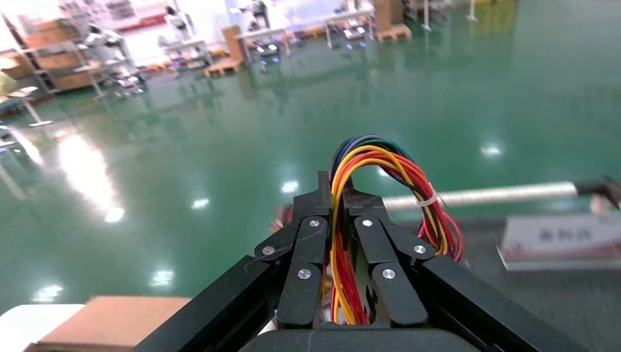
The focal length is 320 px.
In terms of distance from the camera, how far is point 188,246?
7.187ft

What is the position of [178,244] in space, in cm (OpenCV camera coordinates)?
(-93.9, 45.3, 221.7)

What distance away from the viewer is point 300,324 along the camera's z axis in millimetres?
74

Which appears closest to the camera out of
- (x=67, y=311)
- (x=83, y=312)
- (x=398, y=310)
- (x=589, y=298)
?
(x=398, y=310)

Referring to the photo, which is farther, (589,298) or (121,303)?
(121,303)

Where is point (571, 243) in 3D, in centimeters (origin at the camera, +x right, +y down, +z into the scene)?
(46.3, 11.4, 56.6)

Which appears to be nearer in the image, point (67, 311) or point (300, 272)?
point (300, 272)

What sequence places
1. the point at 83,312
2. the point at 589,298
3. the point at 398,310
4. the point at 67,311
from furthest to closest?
1. the point at 67,311
2. the point at 83,312
3. the point at 589,298
4. the point at 398,310

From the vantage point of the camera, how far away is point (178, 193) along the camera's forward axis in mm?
2765

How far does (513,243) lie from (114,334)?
2.472ft

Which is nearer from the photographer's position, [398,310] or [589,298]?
[398,310]

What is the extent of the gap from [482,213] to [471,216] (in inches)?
1.04

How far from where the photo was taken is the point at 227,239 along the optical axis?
2.173 meters

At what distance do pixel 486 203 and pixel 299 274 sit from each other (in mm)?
684

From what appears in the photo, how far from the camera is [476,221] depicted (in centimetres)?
70.1

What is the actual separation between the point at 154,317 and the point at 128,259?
1865 mm

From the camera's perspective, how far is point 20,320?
3.394 ft

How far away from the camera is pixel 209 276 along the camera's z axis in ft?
6.332

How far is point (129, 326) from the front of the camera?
591mm

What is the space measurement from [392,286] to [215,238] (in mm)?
2263

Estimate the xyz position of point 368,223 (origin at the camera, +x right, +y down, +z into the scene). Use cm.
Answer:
(2.0, 1.6, 11.7)

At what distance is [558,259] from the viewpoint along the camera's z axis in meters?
0.581

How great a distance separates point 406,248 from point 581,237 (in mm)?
638
